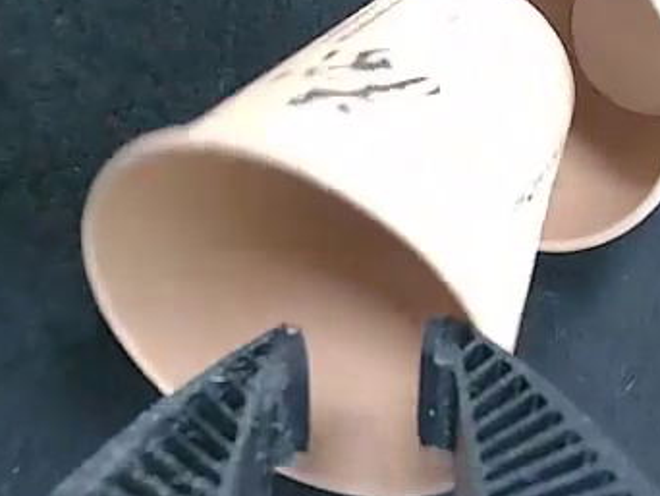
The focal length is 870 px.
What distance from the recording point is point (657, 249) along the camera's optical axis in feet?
0.839

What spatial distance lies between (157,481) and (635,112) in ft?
0.589

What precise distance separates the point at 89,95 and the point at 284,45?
0.050 meters

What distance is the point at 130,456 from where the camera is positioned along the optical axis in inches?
4.08

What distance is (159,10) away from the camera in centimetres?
19.4

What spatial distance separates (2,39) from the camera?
0.176 metres

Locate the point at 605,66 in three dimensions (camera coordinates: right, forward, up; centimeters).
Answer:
(7.6, 24.0, 5.0)

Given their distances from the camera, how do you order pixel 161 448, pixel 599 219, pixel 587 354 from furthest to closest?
pixel 587 354 → pixel 599 219 → pixel 161 448

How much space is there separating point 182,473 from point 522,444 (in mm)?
40

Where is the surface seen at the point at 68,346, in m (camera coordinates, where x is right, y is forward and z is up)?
(-0.048, 0.165, -0.018)

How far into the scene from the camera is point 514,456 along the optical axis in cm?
10.2

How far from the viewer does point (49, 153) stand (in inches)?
6.84

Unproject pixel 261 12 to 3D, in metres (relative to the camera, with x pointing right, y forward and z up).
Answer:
(-0.016, 0.207, 0.055)

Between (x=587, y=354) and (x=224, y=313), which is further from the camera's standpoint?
(x=587, y=354)

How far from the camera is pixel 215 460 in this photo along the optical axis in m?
0.105

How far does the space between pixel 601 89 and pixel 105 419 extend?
6.27 inches

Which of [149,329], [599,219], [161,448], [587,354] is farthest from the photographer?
[587,354]

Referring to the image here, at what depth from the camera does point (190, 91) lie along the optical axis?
19.2cm

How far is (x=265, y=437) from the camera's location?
0.116 meters

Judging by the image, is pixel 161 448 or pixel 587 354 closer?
pixel 161 448

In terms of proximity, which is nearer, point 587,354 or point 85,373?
point 85,373

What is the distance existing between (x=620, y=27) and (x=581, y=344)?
86 mm
